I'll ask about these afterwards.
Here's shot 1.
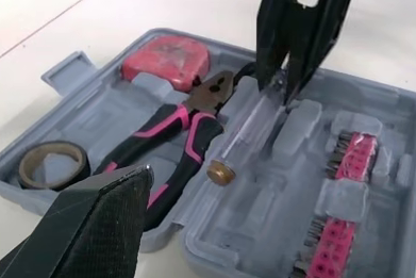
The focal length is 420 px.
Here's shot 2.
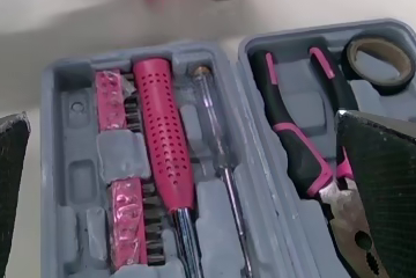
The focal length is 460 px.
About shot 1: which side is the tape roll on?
Left
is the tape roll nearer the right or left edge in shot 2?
Right
